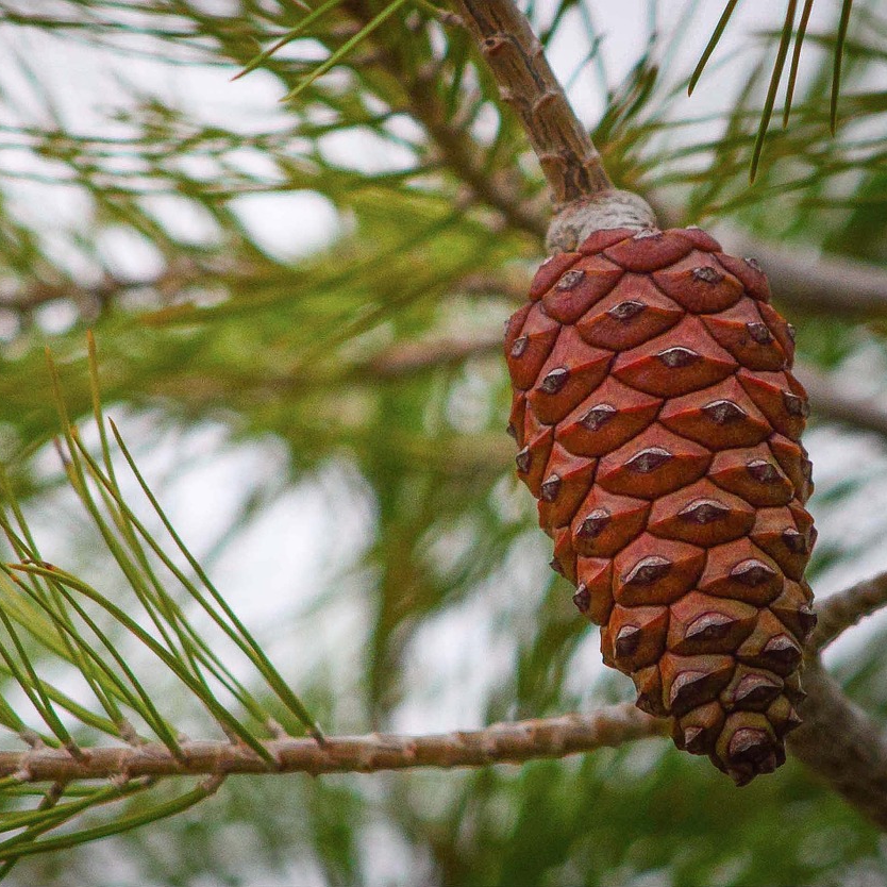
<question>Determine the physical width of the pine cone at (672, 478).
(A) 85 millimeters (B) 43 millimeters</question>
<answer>(B) 43 millimeters</answer>
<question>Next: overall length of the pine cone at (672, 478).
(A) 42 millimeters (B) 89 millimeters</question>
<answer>(B) 89 millimeters</answer>
